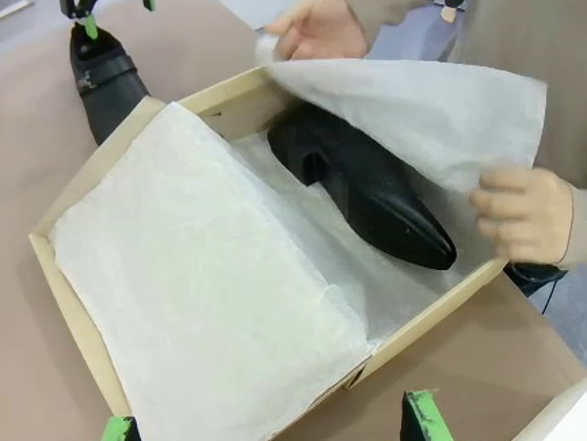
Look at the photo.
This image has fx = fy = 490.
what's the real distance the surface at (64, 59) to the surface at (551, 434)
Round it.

It comes to 88 cm.

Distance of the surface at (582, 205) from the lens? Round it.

Depth: 36 cm.

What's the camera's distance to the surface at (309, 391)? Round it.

It's about 34 cm away.

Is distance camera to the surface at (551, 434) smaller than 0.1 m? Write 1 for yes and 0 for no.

0

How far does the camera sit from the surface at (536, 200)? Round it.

Maybe 35 cm.

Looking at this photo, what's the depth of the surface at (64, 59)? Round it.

About 78 cm.

